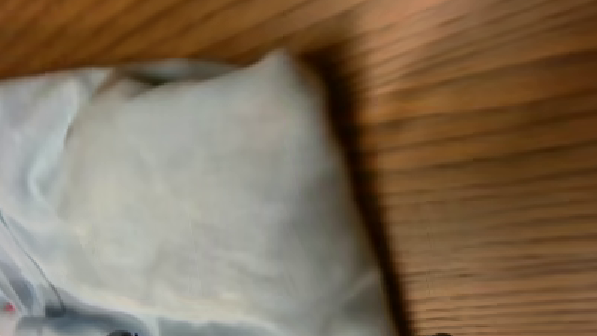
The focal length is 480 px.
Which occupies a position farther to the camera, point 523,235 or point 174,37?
point 174,37

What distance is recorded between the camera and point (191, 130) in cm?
16.2

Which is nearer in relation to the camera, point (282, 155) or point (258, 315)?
point (282, 155)

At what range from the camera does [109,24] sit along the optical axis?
7.97 inches

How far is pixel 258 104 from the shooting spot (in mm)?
151

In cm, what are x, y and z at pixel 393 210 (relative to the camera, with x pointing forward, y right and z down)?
(18.4, 3.6, 1.6)

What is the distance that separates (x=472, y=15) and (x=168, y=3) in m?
0.112

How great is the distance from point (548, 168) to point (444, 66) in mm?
47

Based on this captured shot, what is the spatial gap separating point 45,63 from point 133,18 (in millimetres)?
61

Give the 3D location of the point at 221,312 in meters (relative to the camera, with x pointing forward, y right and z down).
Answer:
(0.190, -0.031, 0.058)

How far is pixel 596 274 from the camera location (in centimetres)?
16.4

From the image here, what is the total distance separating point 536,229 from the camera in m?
0.166

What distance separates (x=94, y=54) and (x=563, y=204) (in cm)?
19.4

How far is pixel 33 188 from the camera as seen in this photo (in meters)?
0.212

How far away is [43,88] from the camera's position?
193 mm

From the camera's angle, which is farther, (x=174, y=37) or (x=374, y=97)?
(x=174, y=37)

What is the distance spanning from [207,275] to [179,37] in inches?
3.73

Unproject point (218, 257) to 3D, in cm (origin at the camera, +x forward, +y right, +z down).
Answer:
(17.9, -3.0, 3.4)

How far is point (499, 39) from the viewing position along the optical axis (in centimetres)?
14.9

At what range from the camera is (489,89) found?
0.156 m
